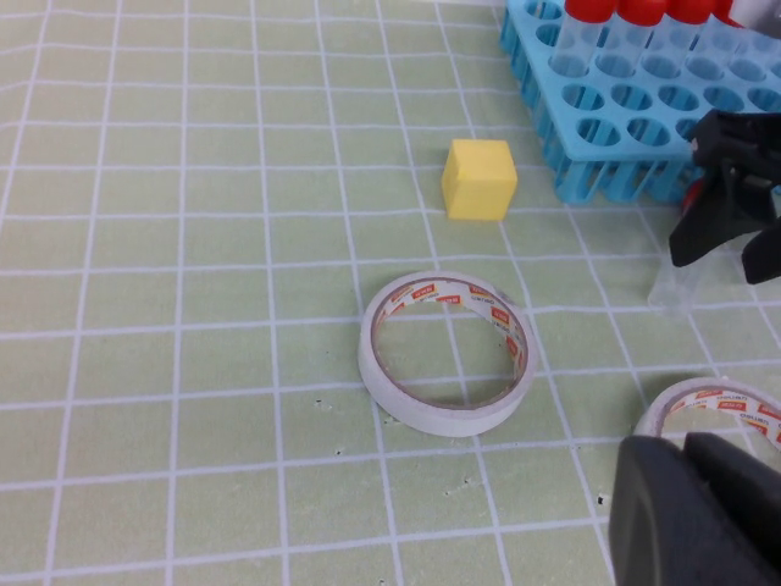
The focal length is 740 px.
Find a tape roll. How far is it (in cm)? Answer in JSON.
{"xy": [432, 418], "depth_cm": 36.9}
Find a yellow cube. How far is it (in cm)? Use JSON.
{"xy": [478, 177], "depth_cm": 45.1}
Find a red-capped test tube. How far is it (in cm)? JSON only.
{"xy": [630, 33], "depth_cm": 48.4}
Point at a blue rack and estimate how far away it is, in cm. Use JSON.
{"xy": [614, 133], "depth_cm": 47.4}
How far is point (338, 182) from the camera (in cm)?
48.6
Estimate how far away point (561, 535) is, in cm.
35.4
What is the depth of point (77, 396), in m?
0.367
